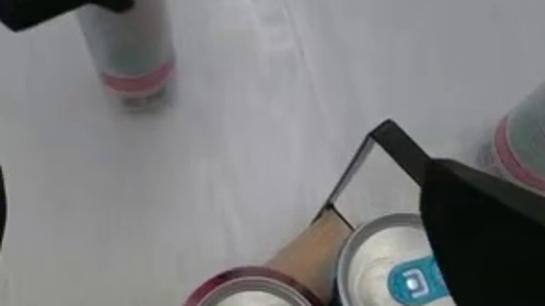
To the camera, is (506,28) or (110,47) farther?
(506,28)

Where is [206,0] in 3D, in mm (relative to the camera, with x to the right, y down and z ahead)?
(-51, -118, 465)

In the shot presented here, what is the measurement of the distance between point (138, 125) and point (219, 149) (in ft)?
0.202

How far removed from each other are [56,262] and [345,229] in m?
0.190

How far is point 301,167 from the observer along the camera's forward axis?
1.408ft

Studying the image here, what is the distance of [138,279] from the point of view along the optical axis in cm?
39.9

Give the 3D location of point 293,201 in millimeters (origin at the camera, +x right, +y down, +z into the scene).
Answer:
(12, 31, 422)

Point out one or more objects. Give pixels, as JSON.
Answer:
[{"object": "tall slim drink can", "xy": [126, 17]}]

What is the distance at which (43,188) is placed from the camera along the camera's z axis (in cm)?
41.3

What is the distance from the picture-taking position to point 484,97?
1.484 ft

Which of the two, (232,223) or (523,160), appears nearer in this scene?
(523,160)

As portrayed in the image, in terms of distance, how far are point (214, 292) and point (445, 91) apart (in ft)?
0.899

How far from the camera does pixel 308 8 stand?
0.468 meters

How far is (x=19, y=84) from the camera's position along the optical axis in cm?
43.5

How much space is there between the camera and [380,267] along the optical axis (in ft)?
0.769

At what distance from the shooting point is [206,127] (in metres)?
0.434

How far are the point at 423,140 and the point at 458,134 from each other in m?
0.024

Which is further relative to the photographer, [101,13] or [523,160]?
[523,160]
